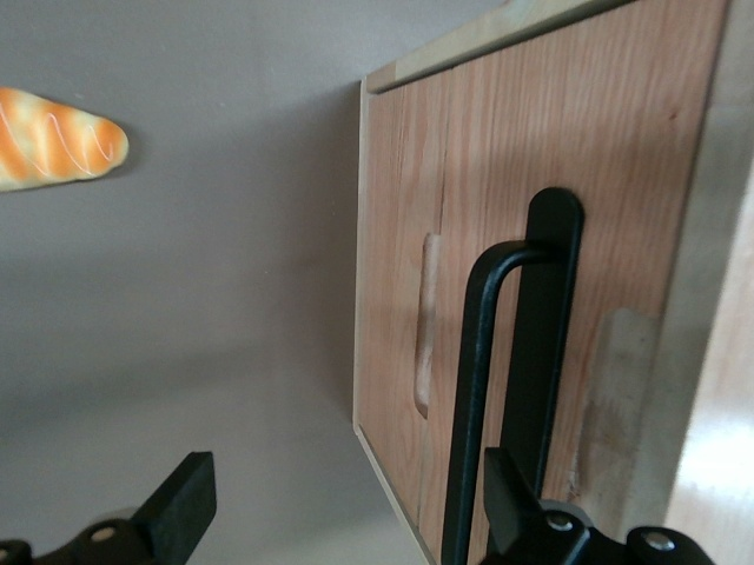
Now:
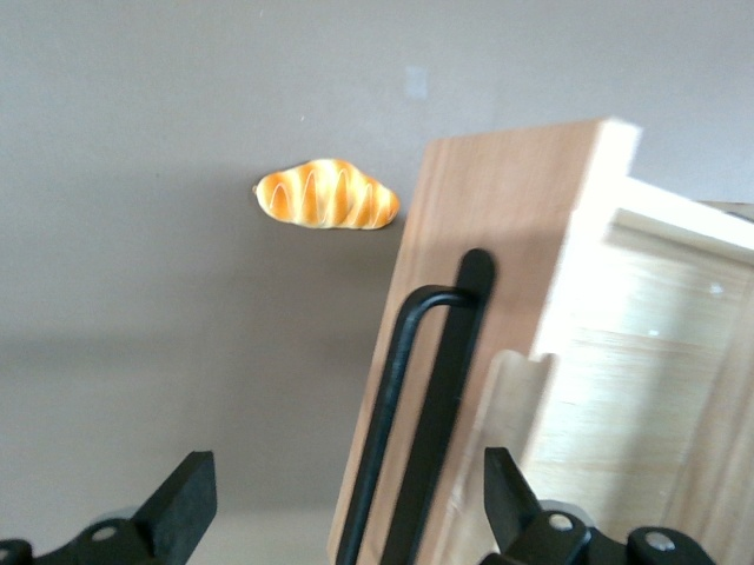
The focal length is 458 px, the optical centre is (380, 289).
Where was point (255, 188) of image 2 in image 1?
out of view
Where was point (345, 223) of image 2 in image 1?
[35, 175]
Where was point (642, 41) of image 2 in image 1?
out of view
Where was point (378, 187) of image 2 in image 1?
[70, 116]
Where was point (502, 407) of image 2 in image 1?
moved
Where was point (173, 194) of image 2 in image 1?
out of view
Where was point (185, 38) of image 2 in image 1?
out of view
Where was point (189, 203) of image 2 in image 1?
out of view
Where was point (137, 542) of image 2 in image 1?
on the gripper
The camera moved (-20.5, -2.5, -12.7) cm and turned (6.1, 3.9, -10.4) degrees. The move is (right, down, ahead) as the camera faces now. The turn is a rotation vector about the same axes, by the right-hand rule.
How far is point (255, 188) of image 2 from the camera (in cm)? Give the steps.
In image 1: out of view, so can't triangulate
Estimated depth ≈ 41.3 cm
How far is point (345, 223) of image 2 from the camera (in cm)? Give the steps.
In image 1: (35, 175)
Lens distortion: small
Corrected for the turn = (35, 175) rotated by (-6.1, -3.9, 10.4) degrees = (18, 157)
Parallax in x = 18 - 345 = -327 px
Pixels from centre = 18 - 380 = -362 px
Depth = (focal length × move right - pixels from centre × move ahead) / parallax = (458 × (-20.5) - (-362) × (-12.7)) / (-327) = (-9389 - 4597.4) / (-327) = -13986.4 / (-327) = 42.8 cm
